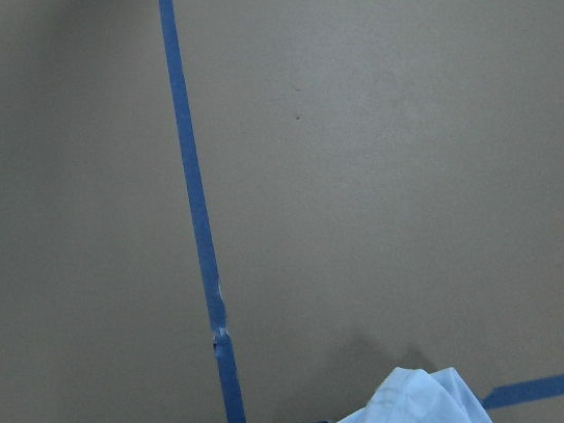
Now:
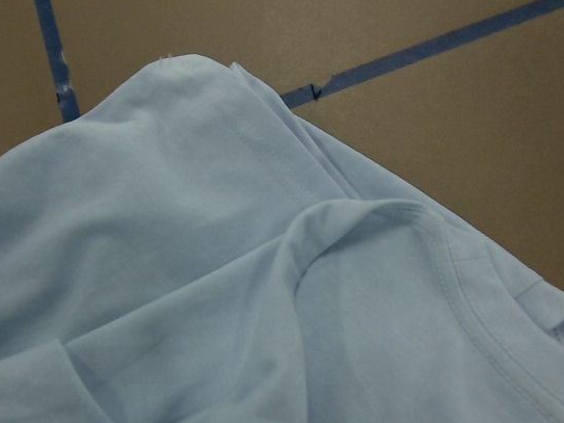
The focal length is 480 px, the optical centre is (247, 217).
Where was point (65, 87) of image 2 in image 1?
[222, 331]
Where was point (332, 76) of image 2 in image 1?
[494, 387]
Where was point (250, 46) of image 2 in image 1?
[412, 327]
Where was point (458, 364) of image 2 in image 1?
out of view
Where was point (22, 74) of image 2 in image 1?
[177, 302]
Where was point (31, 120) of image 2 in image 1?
[187, 363]
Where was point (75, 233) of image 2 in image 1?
out of view
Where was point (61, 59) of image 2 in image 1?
[218, 294]
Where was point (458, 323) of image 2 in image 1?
out of view
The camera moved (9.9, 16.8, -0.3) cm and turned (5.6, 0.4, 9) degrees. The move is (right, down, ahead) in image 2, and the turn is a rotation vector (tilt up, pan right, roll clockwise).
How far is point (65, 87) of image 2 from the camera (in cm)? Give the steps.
Match in image 1: (222, 331)
Lens distortion: small
Corrected for the turn = (222, 331) rotated by (-5.6, -0.4, -9) degrees = (240, 385)
Shift in y = 385 - 87 = 298 px
Pixels from centre = 385 - 217 = 168 px
Depth = (focal length * move down - pixels from centre * move ahead) / shift = (480 * 16.8 - 168 * (-0.3)) / 298 = (8064 - (-50.4)) / 298 = 8114.4 / 298 = 27.2 cm
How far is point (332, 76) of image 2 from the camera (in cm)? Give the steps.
Match in image 1: (494, 387)
Lens distortion: small
Corrected for the turn = (494, 387) rotated by (-5.6, -0.4, -9) degrees = (527, 398)
Shift in y = 398 - 76 = 322 px
Pixels from centre = 398 - 217 = 181 px
Depth = (focal length * move down - pixels from centre * move ahead) / shift = (480 * 16.8 - 181 * (-0.3)) / 322 = (8064 - (-54.3)) / 322 = 8118.3 / 322 = 25.2 cm
